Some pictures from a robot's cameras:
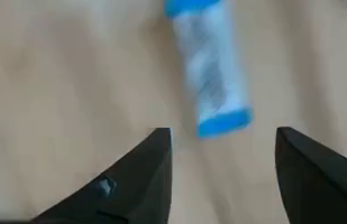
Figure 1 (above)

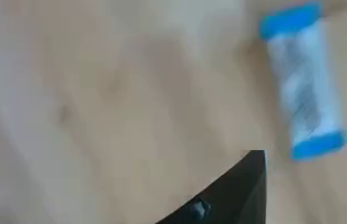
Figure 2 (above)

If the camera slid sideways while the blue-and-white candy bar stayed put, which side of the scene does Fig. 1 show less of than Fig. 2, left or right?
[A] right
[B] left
B

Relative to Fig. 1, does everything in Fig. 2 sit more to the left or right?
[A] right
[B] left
A

